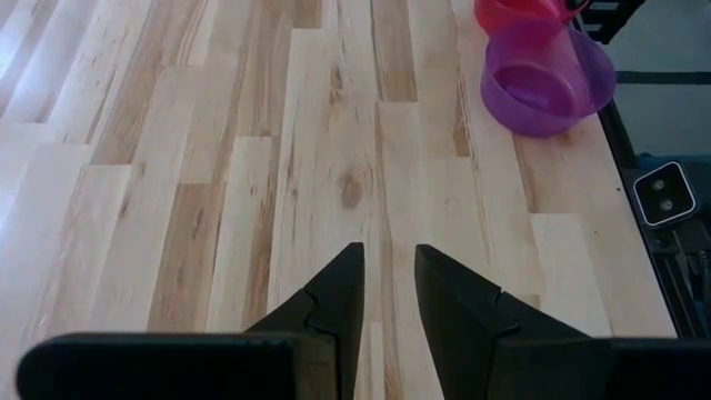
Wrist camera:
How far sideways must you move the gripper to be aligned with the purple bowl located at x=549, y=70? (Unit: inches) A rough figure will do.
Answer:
right by 8in
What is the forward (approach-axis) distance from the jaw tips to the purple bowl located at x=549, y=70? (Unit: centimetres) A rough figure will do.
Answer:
about 31cm
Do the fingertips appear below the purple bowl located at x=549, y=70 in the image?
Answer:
yes
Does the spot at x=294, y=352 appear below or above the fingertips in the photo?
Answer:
below
